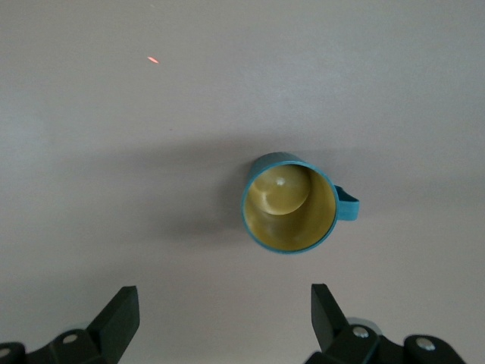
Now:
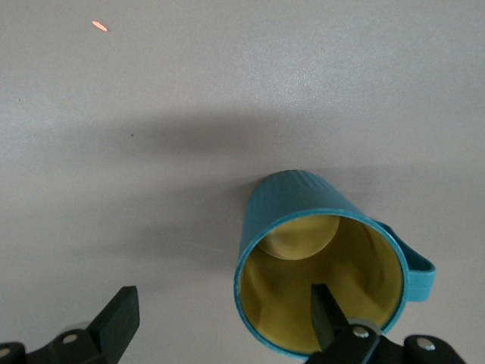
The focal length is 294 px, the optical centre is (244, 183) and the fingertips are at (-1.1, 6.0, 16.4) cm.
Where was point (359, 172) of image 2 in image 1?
[322, 152]
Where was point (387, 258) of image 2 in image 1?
[329, 195]
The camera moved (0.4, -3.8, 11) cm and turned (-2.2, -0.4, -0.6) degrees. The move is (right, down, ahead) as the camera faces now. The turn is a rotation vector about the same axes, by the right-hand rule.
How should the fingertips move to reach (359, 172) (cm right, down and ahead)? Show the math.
Match in image 1: (322, 152)
Lens distortion: small
With the camera's turn undone = (322, 152) rotated by (2.2, 0.4, 0.6) degrees = (325, 141)
Parallax in x = 325 − 359 = -34 px
Pixels from centre = 325 − 244 = 81 px
Depth = (focal length × move right − pixels from centre × move ahead) ÷ parallax = (294 × 0.4 − 81 × 11) ÷ (-34) = (117.6 − 891) ÷ (-34) = -773.4 ÷ (-34) = 22.7 cm
Right of the camera = (x − centre x) × depth ÷ focal length = (359 − 244) × 22.7 ÷ 294 = 8.9 cm
Down from the camera = (y − centre y) × depth ÷ focal length = (172 − 183) × 22.7 ÷ 294 = -0.8 cm
Offset = (right, down, depth) − fingertips = (8.9, -0.8, 22.7) − (-1.1, 6.0, 16.4) = (10.0, -6.8, 6.3) cm
If I closed now, would that point be between the fingertips? no
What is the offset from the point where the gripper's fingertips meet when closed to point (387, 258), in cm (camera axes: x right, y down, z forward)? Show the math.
Match in image 1: (329, 195)
Lens distortion: small
With the camera's turn undone = (329, 195) rotated by (2.2, 0.4, 0.6) degrees = (331, 185)
Parallax in y = 185 − 258 = -73 px
Pixels from centre = 185 − 183 = 2 px
Depth = (focal length × move down − pixels from centre × move ahead) ÷ parallax = (294 × (-3.8) − 2 × 11) ÷ (-73) = (-1117.2 − 22) ÷ (-73) = -1139.2 ÷ (-73) = 15.6 cm
Right of the camera ≈ 7.7 cm
Down from the camera ≈ 4.1 cm
Offset = (right, down, depth) − fingertips = (7.7, 4.1, 15.6) − (-1.1, 6.0, 16.4) = (8.8, -1.9, -0.8) cm
If I closed now, would that point be between the fingertips? no
